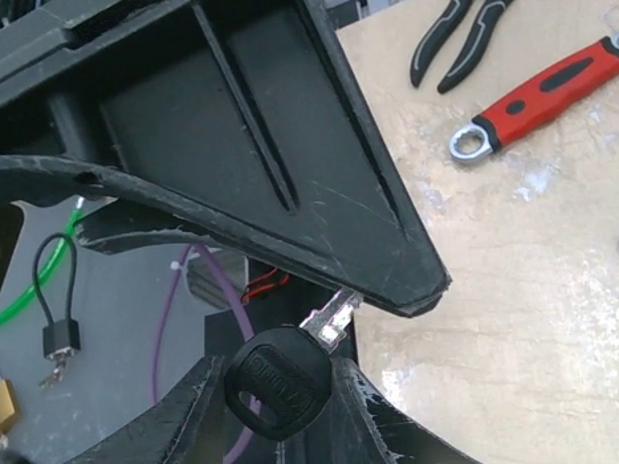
farther from camera: the spot at (396, 428) than the spot at (609, 452)? Answer: No
Who is nearer to the camera, the spot at (499, 130) or the spot at (162, 222)? Answer in a sentence. Answer: Out of the spot at (499, 130) and the spot at (162, 222), closest to the camera is the spot at (162, 222).
Please report the distance between the lens and the spot at (130, 81). Answer in cm. Answer in a sentence. Answer: Measured from the camera, the spot at (130, 81) is 13.8 cm away.
